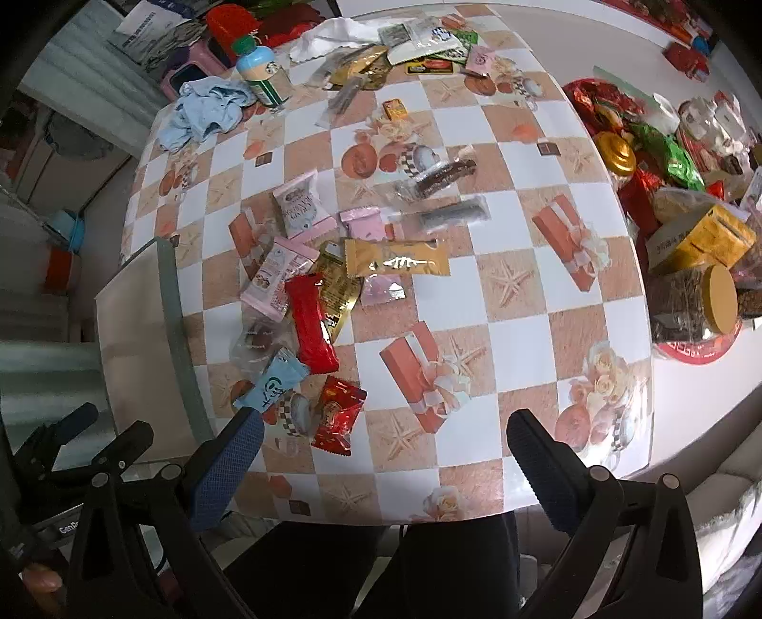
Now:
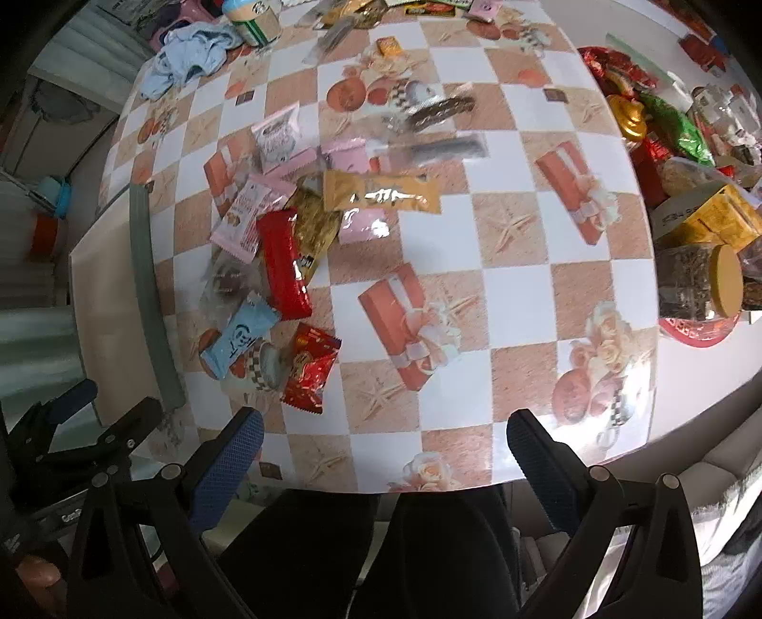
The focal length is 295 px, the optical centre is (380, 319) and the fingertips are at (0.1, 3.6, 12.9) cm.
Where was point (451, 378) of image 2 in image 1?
[464, 419]
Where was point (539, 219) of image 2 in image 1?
[537, 273]
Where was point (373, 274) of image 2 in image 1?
[392, 332]
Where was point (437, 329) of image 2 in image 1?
[450, 378]
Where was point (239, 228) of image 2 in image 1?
[269, 289]
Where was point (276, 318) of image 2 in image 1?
[306, 372]
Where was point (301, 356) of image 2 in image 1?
[330, 406]
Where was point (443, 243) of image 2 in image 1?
[453, 302]
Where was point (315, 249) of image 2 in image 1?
[340, 311]
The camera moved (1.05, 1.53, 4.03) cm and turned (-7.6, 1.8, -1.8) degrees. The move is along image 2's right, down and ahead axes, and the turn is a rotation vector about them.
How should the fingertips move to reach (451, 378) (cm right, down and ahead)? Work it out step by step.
In image 1: (464, 419)
Lens distortion: small
With the camera's turn undone = (464, 419) rotated by (7.6, -1.8, 1.8) degrees = (449, 379)
Parallax in x = 449 - 451 = -2 px, too small to triangulate
Estimated depth ≈ 28.7 cm
Right of the camera ≈ 7.2 cm
Down from the camera ≈ 5.9 cm
From the fingertips = (right, down, depth) - fingertips = (7.2, 5.9, 28.7) - (0.1, 3.6, 12.9) = (7.1, 2.3, 15.8) cm
Would closing now pinch that exact spot? no
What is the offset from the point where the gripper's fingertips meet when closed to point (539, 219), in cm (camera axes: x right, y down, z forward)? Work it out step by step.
In image 1: (537, 273)
Lens distortion: too large to triangulate
Estimated depth ≈ 26.0 cm
Right of the camera ≈ 16.4 cm
Down from the camera ≈ -10.4 cm
From the fingertips = (right, down, depth) - fingertips = (16.4, -10.4, 26.0) - (0.1, 3.6, 12.9) = (16.3, -14.0, 13.1) cm
Would closing now pinch that exact spot? no
